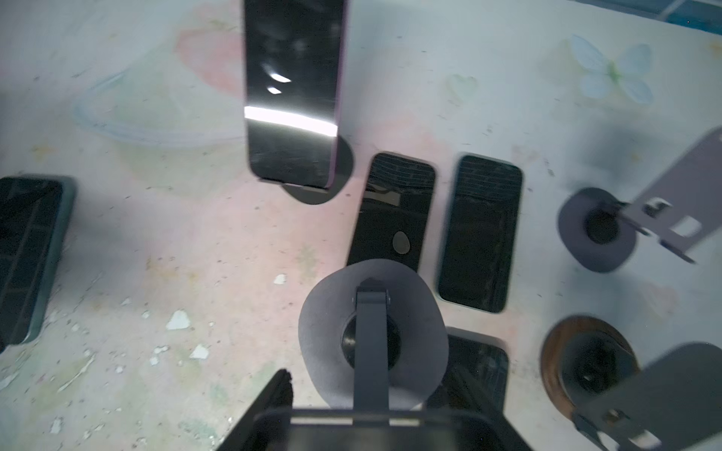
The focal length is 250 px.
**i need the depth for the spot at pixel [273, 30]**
17.5 cm.

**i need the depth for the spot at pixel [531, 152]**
28.7 cm.

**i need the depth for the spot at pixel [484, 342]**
24.9 cm.

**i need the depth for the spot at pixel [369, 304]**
13.2 cm.

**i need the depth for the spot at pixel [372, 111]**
28.9 cm.

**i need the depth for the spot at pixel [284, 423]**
7.0 cm.

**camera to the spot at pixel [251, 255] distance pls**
25.7 cm.

